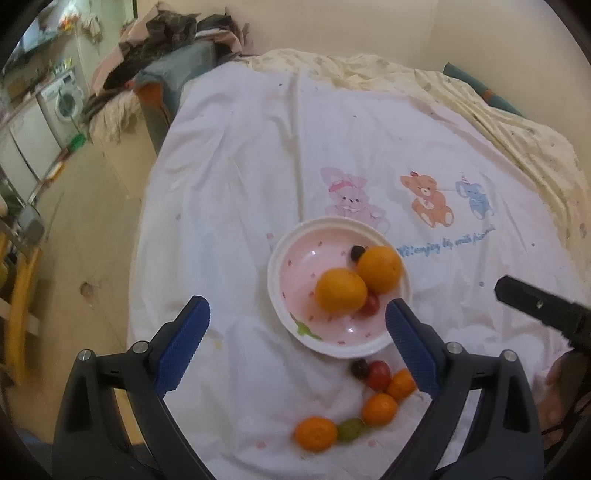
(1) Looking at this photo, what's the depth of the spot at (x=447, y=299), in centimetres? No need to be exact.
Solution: Approx. 28 cm
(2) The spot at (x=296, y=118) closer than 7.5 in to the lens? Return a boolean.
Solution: False
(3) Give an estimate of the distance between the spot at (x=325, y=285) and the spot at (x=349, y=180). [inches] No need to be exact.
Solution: Approx. 9 in
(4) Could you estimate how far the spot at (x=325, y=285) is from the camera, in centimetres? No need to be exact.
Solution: Approx. 25 cm
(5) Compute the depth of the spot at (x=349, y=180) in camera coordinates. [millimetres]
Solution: Approx. 411 mm
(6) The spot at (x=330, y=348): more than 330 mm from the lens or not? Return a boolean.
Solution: False
